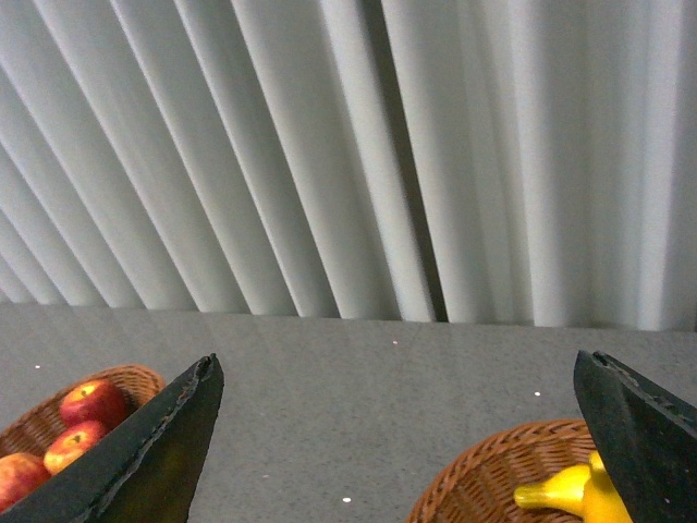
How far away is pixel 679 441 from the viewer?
0.072 metres

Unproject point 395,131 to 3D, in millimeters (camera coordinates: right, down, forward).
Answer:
(54, -157, 501)

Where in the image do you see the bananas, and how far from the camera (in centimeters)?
[572, 491], 31.6 centimeters

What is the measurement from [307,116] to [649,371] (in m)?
0.473

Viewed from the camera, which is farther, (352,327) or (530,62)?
(352,327)

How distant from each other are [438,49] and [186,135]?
0.366 metres

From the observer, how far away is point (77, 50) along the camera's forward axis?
60.0 cm

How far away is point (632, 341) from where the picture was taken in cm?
48.3

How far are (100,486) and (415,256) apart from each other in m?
0.525

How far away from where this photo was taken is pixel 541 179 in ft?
1.486

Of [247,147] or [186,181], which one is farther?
[186,181]

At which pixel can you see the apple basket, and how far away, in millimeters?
(125,381), 592 millimeters

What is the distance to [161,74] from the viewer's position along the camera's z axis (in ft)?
1.863

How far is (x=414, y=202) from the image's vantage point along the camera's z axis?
0.541 meters

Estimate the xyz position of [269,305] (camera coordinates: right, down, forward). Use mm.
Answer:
(-139, 67, 754)

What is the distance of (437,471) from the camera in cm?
40.8

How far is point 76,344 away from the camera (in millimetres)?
857

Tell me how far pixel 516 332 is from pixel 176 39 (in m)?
0.571

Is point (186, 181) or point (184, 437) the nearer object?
point (184, 437)
